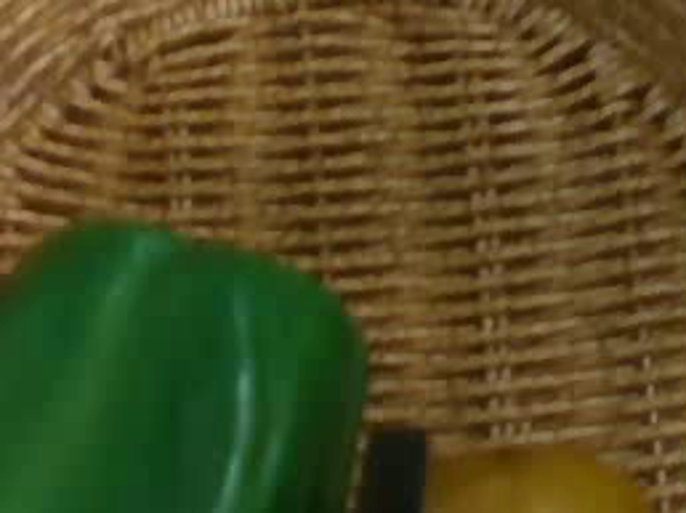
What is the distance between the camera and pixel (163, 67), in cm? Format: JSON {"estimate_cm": 33.0}
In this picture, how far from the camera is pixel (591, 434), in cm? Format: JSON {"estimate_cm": 28.4}
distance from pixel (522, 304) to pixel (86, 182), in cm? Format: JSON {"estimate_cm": 9.4}
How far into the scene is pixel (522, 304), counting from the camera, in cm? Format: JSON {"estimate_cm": 29.5}
